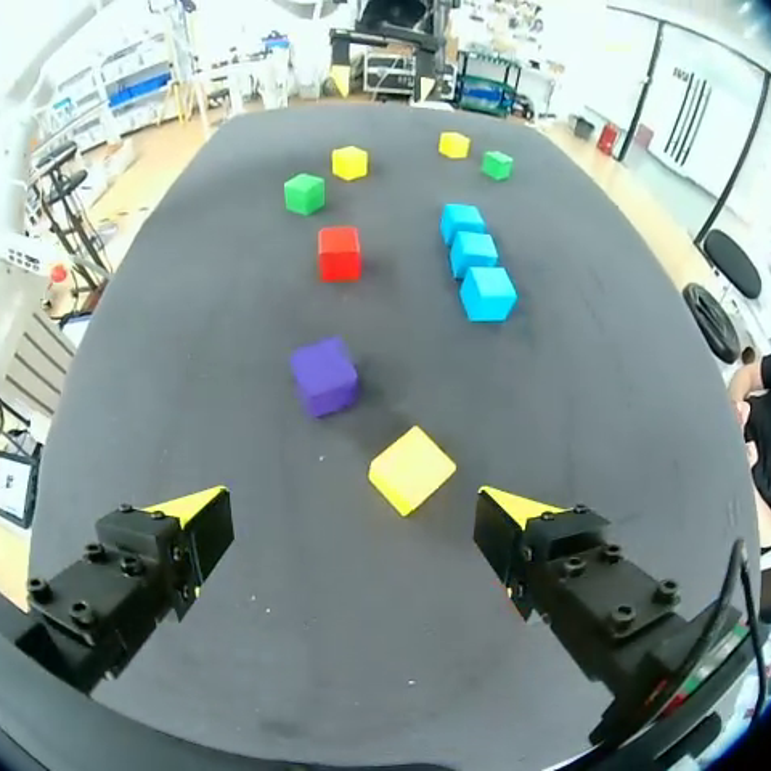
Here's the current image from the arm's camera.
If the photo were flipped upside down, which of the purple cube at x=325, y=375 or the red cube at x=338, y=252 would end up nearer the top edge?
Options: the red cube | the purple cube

the purple cube

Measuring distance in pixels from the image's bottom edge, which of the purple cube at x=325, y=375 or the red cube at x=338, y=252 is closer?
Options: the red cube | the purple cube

the purple cube

